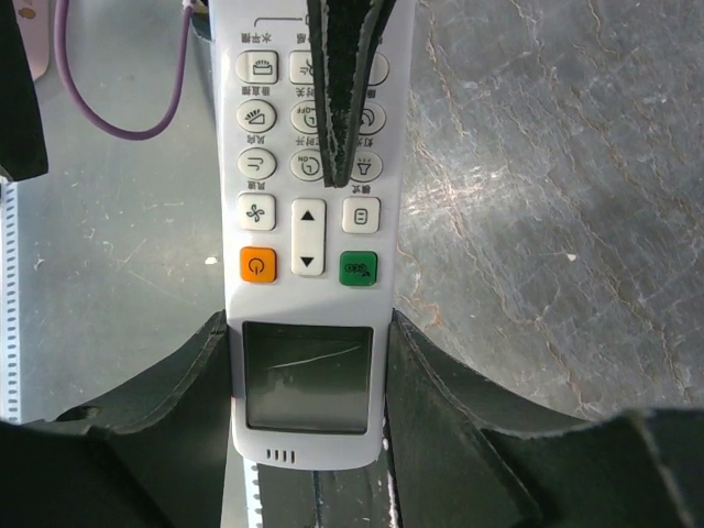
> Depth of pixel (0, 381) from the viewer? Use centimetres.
Its depth is about 56.6 cm.
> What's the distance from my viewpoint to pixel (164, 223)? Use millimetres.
It's 438 mm away.
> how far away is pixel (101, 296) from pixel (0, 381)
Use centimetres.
Close to 23.3 cm.
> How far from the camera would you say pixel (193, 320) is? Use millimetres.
414 mm from the camera.
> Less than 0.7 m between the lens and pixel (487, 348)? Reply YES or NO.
YES
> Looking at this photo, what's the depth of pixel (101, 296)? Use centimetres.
Looks like 47.9 cm.
